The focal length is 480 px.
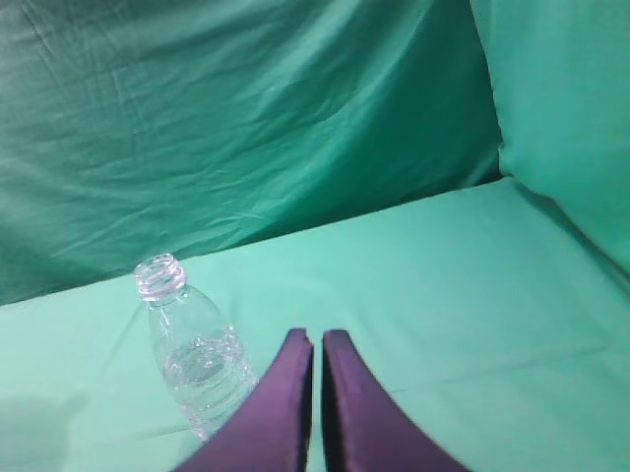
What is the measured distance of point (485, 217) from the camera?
1.922 feet

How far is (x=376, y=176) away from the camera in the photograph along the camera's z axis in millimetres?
707

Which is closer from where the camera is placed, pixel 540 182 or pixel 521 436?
pixel 521 436

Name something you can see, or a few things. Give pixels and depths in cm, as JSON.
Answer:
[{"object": "bottle", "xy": [192, 348], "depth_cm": 32.4}]

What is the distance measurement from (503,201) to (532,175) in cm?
5.5

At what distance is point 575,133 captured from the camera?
1.414 feet

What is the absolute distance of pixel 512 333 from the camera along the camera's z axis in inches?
16.16

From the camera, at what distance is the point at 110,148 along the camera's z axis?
2.322 ft

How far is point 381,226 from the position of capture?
0.650 m

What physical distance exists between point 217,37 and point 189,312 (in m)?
0.435

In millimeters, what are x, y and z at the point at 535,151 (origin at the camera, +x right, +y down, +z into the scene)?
(237, -73, 529)

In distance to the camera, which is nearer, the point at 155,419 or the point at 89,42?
the point at 155,419

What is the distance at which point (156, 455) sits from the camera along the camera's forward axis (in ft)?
1.359

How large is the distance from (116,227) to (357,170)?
0.388 meters

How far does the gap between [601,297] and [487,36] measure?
32.9 centimetres

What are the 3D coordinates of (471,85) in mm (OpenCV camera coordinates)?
(202, -175, 636)

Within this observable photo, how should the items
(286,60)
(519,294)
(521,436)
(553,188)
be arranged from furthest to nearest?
(286,60) → (553,188) → (519,294) → (521,436)

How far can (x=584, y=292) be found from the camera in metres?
0.426
